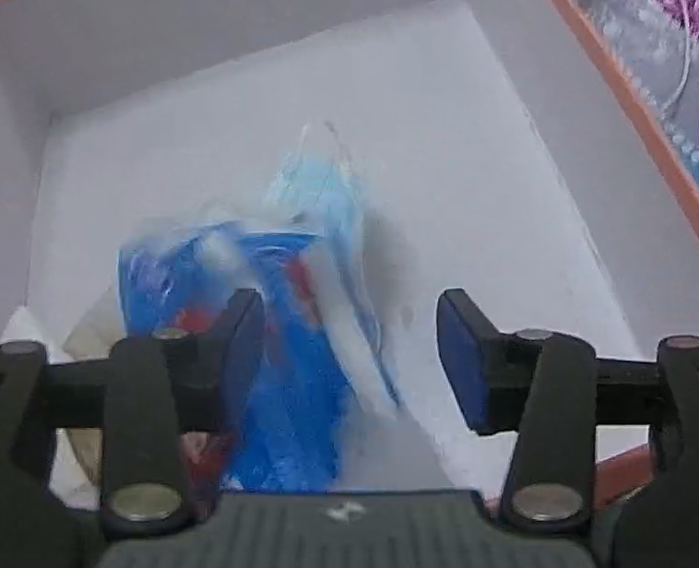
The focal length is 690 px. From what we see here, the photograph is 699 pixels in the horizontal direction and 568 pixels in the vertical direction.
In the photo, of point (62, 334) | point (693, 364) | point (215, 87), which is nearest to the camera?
point (693, 364)

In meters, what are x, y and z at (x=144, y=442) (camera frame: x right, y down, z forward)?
(-0.022, 0.018, 0.071)

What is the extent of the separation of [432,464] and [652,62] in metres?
0.255

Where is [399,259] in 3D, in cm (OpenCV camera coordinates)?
(2.4, -1.2, 33.1)

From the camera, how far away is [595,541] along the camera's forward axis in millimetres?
58

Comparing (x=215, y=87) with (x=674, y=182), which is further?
(x=215, y=87)

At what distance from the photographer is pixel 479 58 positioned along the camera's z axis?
0.379 metres

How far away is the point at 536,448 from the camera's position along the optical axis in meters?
0.071

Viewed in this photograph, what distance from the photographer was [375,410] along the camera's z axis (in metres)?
0.268

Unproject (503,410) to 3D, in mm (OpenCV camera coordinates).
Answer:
(22, 19, 99)

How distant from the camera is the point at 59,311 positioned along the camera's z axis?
1.163 ft

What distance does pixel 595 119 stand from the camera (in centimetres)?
24.5

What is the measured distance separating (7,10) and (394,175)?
0.837 feet

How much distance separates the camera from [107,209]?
385 mm

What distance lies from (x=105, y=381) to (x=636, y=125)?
0.184 meters

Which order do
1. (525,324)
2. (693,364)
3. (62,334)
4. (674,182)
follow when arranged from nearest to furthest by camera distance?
(693,364) → (674,182) → (525,324) → (62,334)

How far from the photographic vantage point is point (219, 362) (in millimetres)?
100

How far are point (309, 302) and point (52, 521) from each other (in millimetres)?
210

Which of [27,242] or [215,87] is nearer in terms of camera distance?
[27,242]

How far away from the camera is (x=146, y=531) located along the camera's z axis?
0.059 m

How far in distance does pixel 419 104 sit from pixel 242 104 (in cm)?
10.9

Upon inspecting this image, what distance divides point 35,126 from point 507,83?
0.304 meters

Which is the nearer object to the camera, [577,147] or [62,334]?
[577,147]
